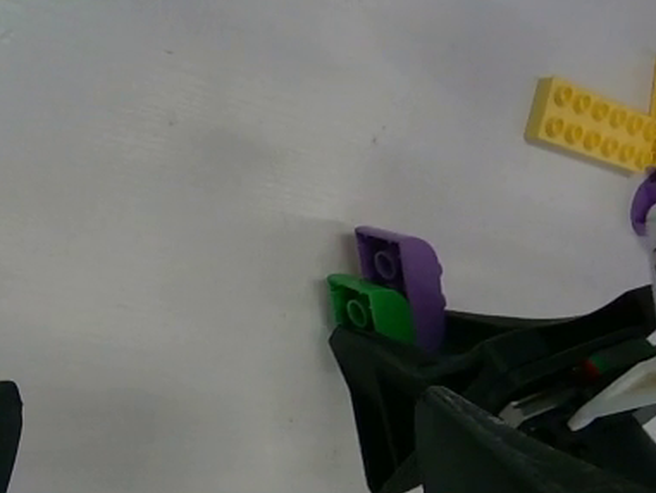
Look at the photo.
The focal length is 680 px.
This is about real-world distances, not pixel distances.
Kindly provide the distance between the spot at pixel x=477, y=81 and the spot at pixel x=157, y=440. 23.3 cm
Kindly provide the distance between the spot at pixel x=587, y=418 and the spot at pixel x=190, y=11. 20.2 cm
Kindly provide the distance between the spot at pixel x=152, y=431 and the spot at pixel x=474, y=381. 14.6 cm
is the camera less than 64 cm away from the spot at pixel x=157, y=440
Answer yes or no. Yes
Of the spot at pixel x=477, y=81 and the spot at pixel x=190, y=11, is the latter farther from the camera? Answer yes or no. No
